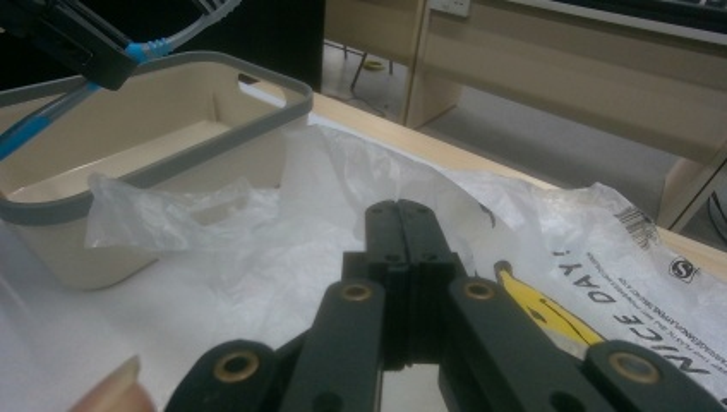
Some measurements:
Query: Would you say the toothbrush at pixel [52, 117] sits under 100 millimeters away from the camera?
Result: no
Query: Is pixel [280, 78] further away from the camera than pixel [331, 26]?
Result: no
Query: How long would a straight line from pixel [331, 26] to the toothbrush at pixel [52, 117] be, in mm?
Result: 1902 millimeters
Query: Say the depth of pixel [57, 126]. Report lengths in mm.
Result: 362 millimeters
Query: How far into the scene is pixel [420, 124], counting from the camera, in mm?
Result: 2041 millimeters
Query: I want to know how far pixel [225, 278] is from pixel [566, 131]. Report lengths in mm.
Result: 2389 millimeters
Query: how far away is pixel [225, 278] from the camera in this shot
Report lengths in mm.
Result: 297 millimeters
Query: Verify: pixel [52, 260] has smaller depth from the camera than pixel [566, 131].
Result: yes
